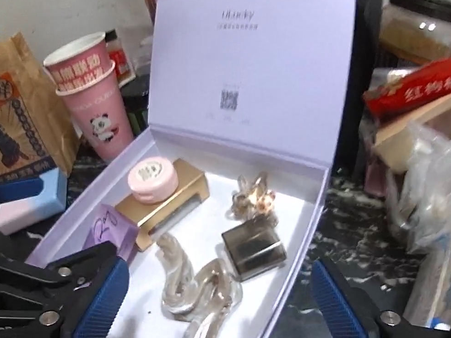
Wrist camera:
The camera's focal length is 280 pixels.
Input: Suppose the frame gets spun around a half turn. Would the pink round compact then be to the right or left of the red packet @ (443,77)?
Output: Right
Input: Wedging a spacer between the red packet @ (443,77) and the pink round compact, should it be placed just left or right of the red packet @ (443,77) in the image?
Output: Left
